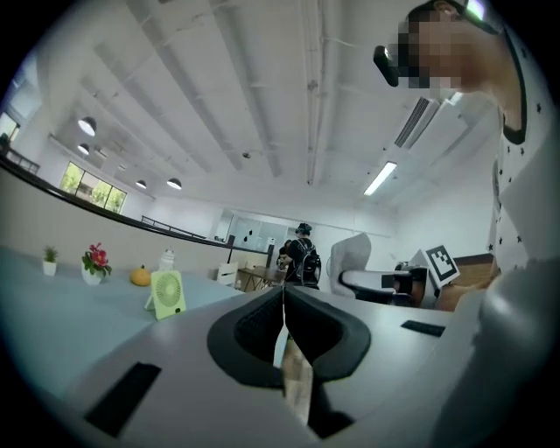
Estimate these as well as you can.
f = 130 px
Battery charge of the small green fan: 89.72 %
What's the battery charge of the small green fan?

The small green fan's battery charge is 89.72 %.

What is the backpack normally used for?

It's used to carry belongings on your back.

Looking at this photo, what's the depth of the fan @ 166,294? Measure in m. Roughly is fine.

~0.3 m

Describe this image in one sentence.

A fisheye gripper view of a tabletop with a small green fan, potted plants and a small pumpkin, with people in a large white room behind.

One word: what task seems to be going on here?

Manipulation

